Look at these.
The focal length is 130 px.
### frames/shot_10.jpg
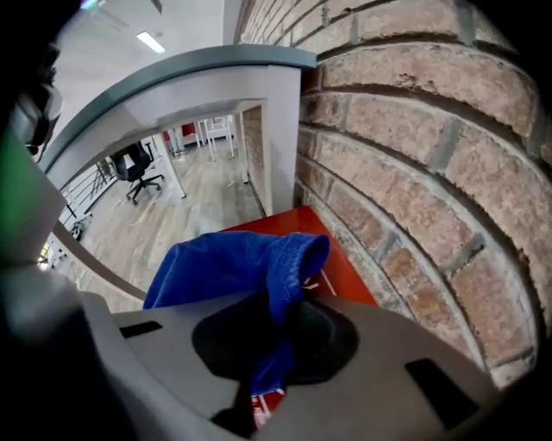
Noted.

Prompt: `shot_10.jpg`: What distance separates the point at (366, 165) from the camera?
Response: The camera depth at the point at (366, 165) is 12.6 cm.

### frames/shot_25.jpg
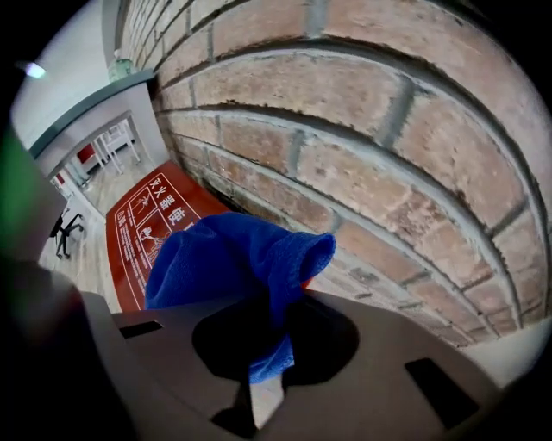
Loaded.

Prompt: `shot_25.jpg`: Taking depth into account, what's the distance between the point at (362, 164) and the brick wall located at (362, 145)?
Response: The point at (362, 164) and the brick wall located at (362, 145) sit about 1.4 cm from each other.

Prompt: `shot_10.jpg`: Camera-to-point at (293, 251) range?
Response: The point at (293, 251) is at a depth of 9.4 cm.

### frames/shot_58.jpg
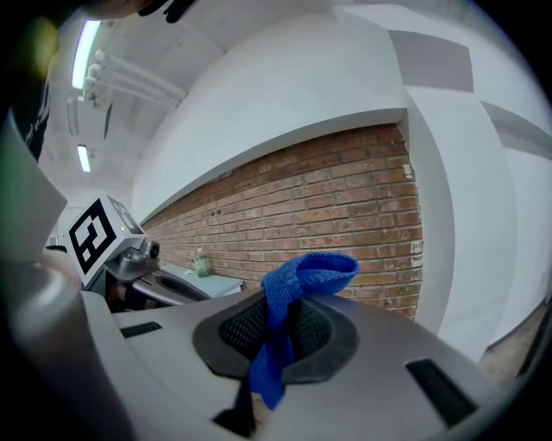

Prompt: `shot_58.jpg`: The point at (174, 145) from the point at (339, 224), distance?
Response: Going straight from the point at (174, 145) to the point at (339, 224) covers 157.6 cm.

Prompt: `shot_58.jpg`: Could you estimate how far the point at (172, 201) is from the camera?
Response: The estimated depth of the point at (172, 201) from the camera is 109.3 cm.

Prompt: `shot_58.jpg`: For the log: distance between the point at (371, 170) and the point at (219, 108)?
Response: The real-world distance between the point at (371, 170) and the point at (219, 108) is approximately 97.9 cm.

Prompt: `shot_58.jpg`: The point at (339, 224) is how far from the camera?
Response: The point at (339, 224) appears at a camera distance of 52.5 cm.

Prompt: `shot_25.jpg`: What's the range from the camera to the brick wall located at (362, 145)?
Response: Seen from the camera, the brick wall located at (362, 145) lies at a depth of 7.6 cm.

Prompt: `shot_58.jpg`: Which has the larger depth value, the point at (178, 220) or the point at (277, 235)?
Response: Of the point at (178, 220) and the point at (277, 235), the more distant from the viewpoint is the point at (178, 220).

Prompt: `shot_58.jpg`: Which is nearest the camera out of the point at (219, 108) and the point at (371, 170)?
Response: Between the point at (371, 170) and the point at (219, 108), the nearer to the camera turns out to be the point at (371, 170).

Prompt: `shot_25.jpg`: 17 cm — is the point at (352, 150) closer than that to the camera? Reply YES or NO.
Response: YES

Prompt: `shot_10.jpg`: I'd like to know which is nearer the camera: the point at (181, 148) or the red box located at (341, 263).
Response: Of the two, the point at (181, 148) and the red box located at (341, 263), the one nearest the camera is the red box located at (341, 263).

